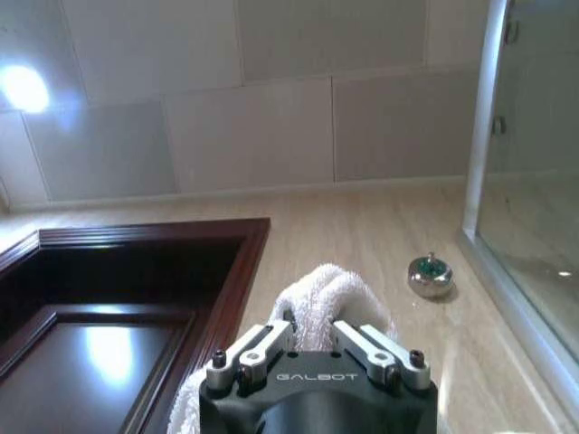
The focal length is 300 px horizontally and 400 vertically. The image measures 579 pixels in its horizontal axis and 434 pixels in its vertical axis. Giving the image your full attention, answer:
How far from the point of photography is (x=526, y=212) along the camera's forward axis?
56.0cm

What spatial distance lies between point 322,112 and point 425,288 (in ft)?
2.029

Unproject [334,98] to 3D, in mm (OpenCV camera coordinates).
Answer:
(156, -333, 1043)

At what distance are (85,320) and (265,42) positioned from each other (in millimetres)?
885

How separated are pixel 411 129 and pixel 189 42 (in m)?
0.826

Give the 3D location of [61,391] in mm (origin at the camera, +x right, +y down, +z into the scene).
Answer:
(-543, 301, 691)

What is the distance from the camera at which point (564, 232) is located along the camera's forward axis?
47.3 cm

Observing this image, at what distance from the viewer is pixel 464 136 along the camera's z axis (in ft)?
3.376

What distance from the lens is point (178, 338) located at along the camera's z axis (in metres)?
0.788

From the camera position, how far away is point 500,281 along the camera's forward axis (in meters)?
0.586

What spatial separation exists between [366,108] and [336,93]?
4.62 inches

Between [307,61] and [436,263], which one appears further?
[307,61]

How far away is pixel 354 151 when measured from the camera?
43.05 inches

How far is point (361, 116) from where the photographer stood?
1.051m

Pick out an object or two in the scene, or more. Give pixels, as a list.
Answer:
- towel (321,293)

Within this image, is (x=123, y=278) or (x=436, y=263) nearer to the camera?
(x=436, y=263)

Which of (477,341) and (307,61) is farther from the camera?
(307,61)

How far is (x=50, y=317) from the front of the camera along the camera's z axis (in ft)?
2.985
